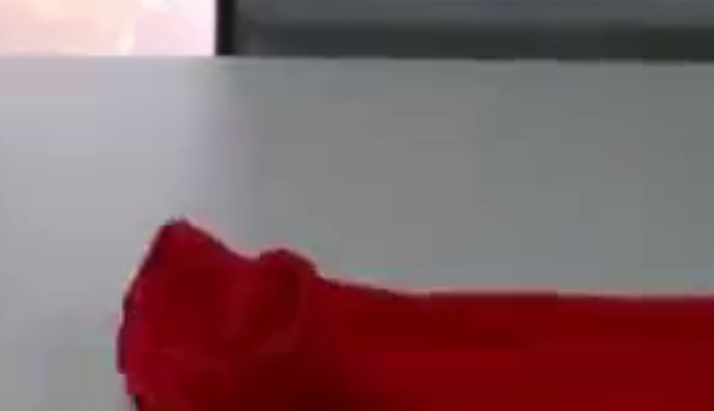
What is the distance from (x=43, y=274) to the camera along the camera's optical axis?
0.309 metres

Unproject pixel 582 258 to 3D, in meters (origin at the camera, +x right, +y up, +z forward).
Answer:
(0.083, -0.021, 0.355)

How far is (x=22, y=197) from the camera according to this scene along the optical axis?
369mm

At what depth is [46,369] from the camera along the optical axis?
10.09 inches

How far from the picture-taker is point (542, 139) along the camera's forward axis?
475 millimetres

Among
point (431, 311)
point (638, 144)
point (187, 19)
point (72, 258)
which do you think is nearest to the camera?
point (431, 311)

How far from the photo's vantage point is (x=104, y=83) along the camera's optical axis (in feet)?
1.736

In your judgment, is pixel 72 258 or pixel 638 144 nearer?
pixel 72 258

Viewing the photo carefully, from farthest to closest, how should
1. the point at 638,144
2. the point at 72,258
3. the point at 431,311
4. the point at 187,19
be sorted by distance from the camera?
the point at 187,19
the point at 638,144
the point at 72,258
the point at 431,311

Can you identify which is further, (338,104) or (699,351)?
(338,104)

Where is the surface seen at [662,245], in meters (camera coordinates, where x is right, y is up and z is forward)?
(0.116, -0.016, 0.372)

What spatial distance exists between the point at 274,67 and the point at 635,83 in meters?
0.219

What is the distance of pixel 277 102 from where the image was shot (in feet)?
1.668

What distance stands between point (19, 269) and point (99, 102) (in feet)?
0.656

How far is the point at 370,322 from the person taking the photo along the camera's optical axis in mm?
276

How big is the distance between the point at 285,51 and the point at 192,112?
1025 millimetres

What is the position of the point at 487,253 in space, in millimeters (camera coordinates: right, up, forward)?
(48, -19, 353)

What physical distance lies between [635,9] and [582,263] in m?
0.907

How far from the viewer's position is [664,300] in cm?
31.2

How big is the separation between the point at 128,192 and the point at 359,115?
0.158m

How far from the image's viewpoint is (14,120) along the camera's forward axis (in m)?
0.458

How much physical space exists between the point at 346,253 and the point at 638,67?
0.340 m

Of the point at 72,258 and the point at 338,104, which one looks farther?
the point at 338,104
